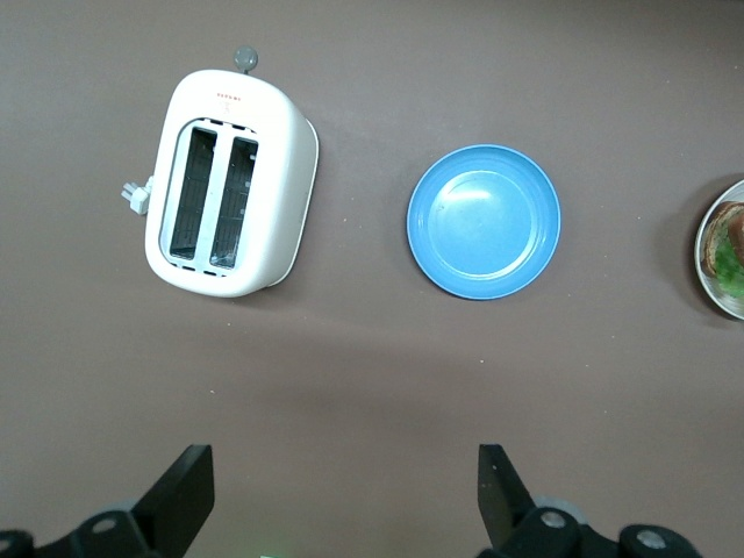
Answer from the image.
What does the blue plate measure across? Answer in cm. 19.6 cm.
From this vantage point, how far off is the blue plate? Answer in cm. 59.0 cm.
